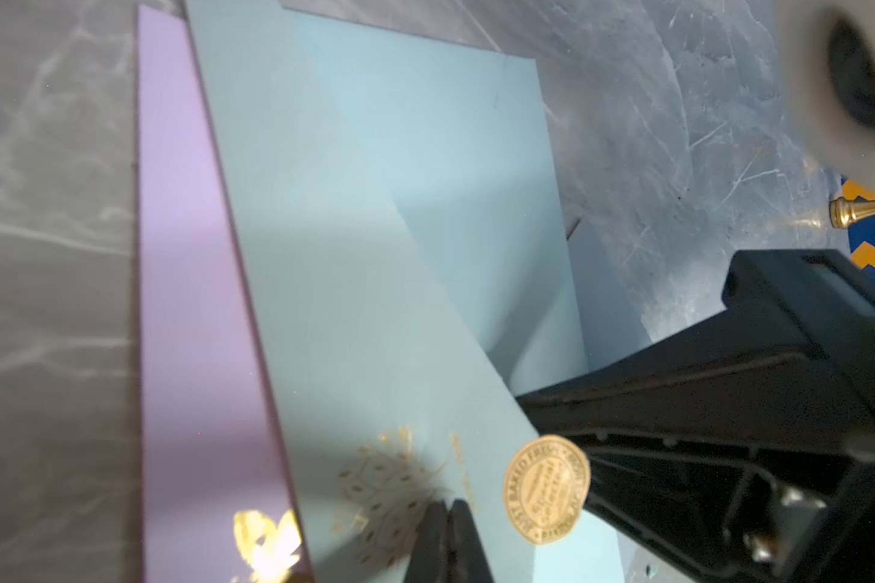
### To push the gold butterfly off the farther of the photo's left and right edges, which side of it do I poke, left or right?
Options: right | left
left

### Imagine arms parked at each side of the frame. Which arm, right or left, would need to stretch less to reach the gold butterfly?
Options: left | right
left

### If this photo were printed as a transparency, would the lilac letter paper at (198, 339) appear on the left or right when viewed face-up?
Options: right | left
left

